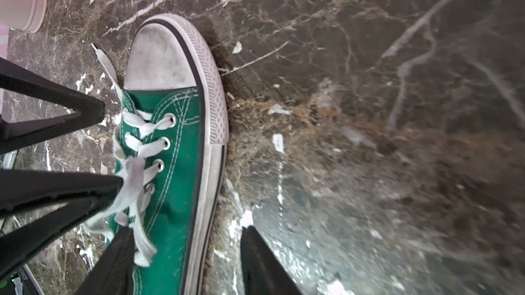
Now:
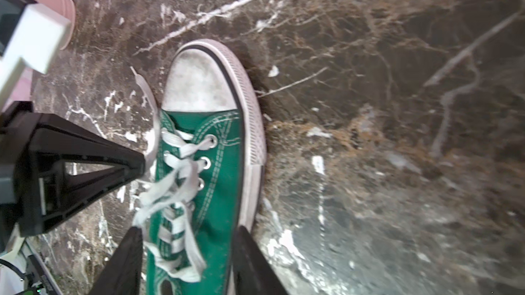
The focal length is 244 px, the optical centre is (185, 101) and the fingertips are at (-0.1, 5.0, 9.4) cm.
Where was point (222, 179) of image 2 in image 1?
[181, 159]
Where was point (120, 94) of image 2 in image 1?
[90, 77]
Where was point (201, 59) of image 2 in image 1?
[160, 34]
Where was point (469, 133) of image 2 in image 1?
[423, 105]
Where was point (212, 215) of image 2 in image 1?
[172, 197]
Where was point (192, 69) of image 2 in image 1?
[151, 45]
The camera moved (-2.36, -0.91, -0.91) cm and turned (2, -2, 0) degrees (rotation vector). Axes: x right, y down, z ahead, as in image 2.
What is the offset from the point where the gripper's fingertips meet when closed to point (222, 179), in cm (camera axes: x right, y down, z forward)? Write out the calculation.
Match in image 1: (181, 159)
Lens distortion: small
With the camera's turn undone = (181, 159) rotated by (-2, 2, 0) degrees = (190, 168)
Shift in x = 190 - 222 = -32 px
Pixels from centre = 190 - 185 = 5 px
Depth = (focal length × move right - pixels from centre × move ahead) / shift = (244 × (-2.36) - 5 × (-0.91)) / (-32) = (-575.84 - (-4.55)) / (-32) = -571.29 / (-32) = 17.9 cm
Right of the camera ≈ 2.6 cm
Down from the camera ≈ 5.3 cm
From the fingertips = (right, down, depth) - fingertips = (2.6, 5.3, 17.9) - (-0.1, 5.0, 9.4) = (2.7, 0.3, 8.5) cm
Is that point where the fingertips would close? no
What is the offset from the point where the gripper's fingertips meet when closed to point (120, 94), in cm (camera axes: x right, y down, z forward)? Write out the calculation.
Match in image 1: (90, 77)
Lens distortion: small
With the camera's turn undone = (90, 77) rotated by (-2, 2, 0) degrees = (100, 86)
Shift in x = 100 - 120 = -20 px
Pixels from centre = 100 - 185 = -85 px
Depth = (focal length × move right - pixels from centre × move ahead) / shift = (244 × (-2.36) - (-85) × (-0.91)) / (-20) = (-575.84 - 77.35) / (-20) = -653.19 / (-20) = 32.7 cm
Right of the camera = (x - centre x) × depth / focal length = (120 - 185) × 32.7 / 244 = -8.7 cm
Down from the camera = (y - centre y) × depth / focal length = (94 - 101) × 32.7 / 244 = -0.9 cm
From the fingertips = (right, down, depth) - fingertips = (-8.7, -0.9, 32.7) - (-0.1, 5.0, 9.4) = (-8.6, -5.9, 23.3) cm
Is that point where the fingertips would close? no
